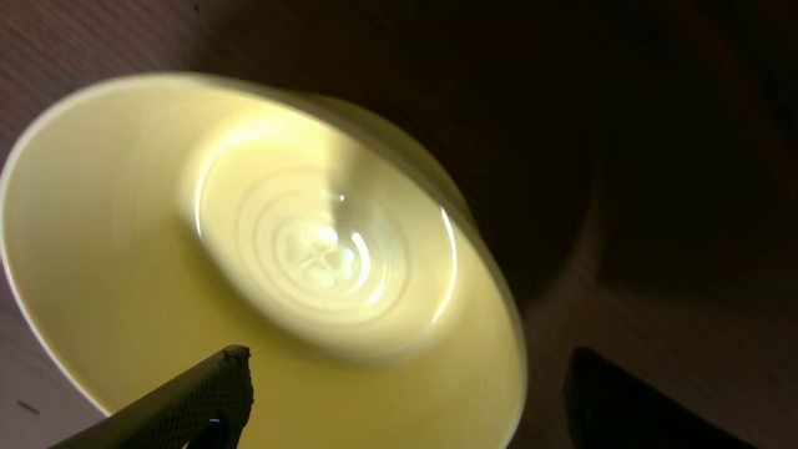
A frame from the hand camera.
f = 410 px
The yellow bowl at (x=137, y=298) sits 8cm from the gripper's fingertips.
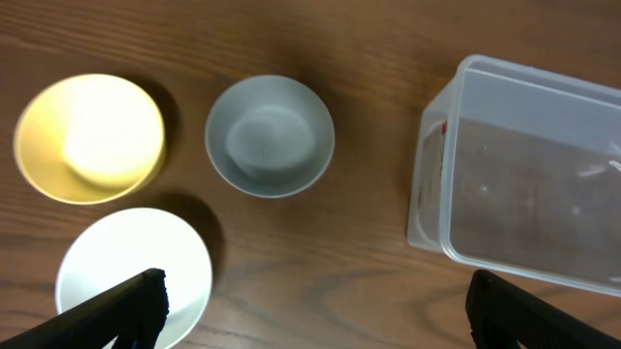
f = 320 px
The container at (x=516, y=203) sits 36cm from the gripper's fingertips.
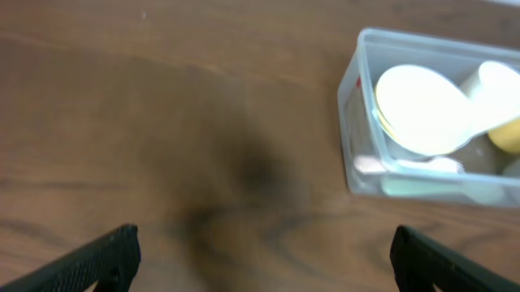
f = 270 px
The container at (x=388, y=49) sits 32cm from the gripper's fingertips.
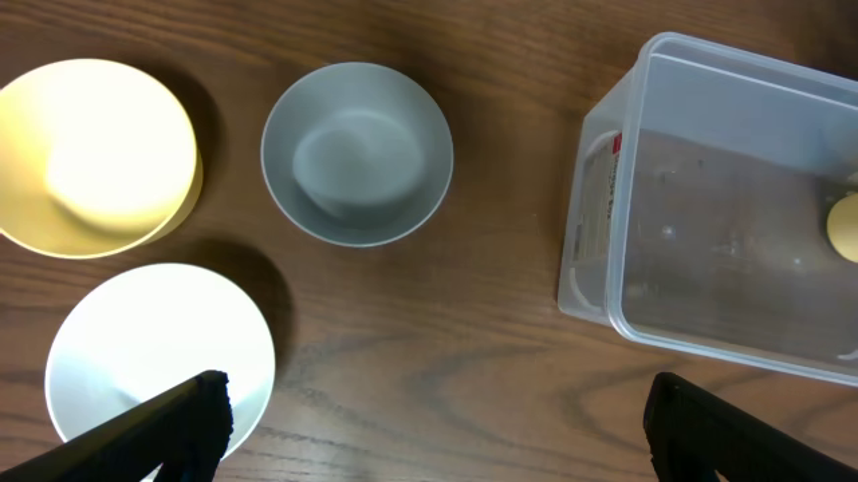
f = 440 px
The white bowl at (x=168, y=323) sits 26cm from the gripper's fingertips.
